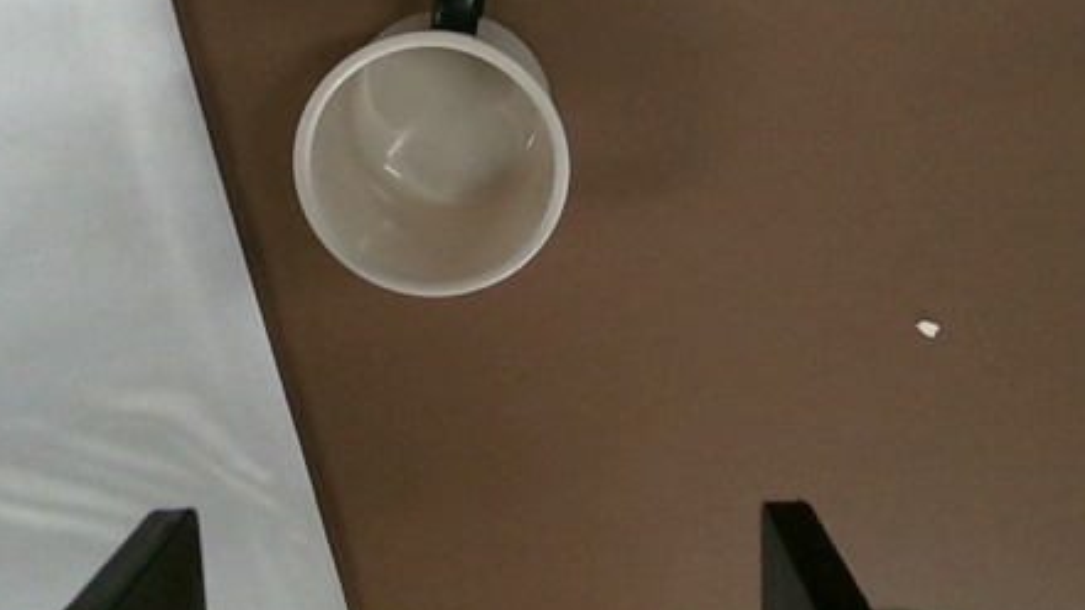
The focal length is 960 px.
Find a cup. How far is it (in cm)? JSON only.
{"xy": [429, 138], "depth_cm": 41.4}
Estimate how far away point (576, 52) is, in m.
0.403
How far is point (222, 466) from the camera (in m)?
0.461
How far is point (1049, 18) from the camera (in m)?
0.401
